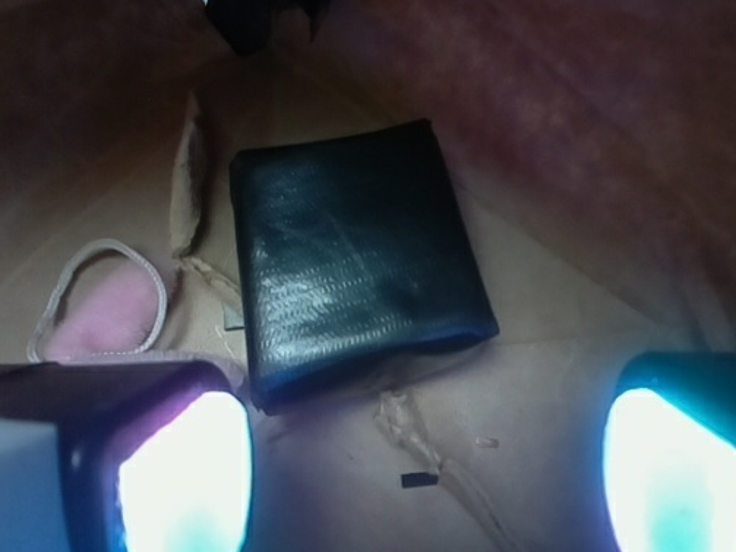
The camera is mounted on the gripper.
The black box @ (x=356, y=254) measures 1.7 inches across.
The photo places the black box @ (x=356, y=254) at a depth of 3.5 inches.
